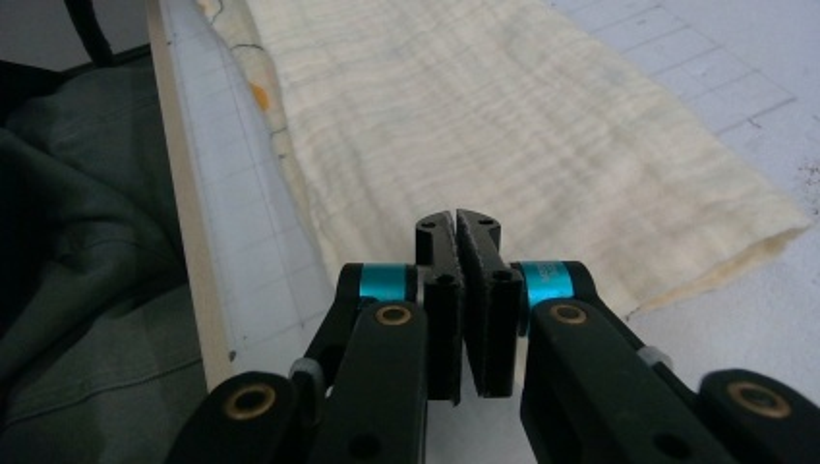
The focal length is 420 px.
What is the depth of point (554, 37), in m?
0.204
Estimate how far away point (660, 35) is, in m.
0.196
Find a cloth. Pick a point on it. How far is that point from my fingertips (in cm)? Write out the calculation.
Where the fingertips would meet: pixel (442, 256), depth ≈ 11.2 cm
Cloth: pixel (503, 116), depth ≈ 18.0 cm
Forward = object depth - fingertip depth = 18.0 - 11.2 = 6.8 cm
Right of the fingertips ≈ 3.2 cm
Down from the fingertips ≈ -5.6 cm
Straight-line distance = sqrt(forward^2 + right^2 + down^2) = sqrt(6.8^2 + 3.2^2 + (-5.6)^2) = 9.4 cm
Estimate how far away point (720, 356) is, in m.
0.121
